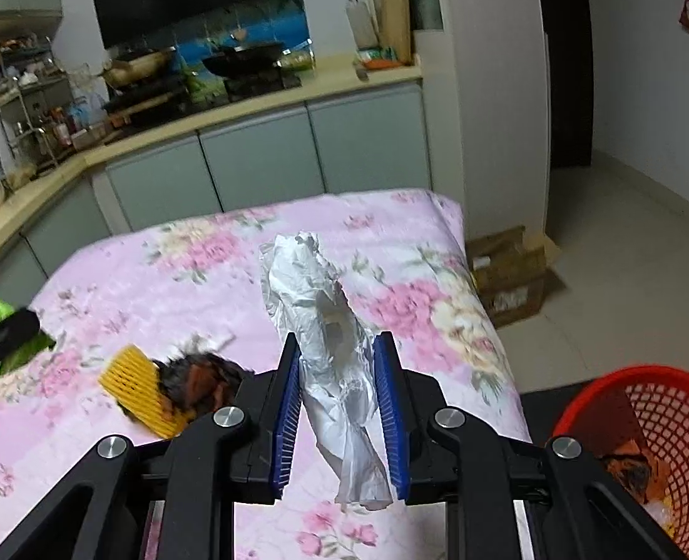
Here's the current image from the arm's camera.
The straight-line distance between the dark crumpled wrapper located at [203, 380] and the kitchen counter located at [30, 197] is 969 mm.
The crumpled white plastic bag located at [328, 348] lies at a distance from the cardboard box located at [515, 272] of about 1108 mm.
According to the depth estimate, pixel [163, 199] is 1198 mm from the camera.
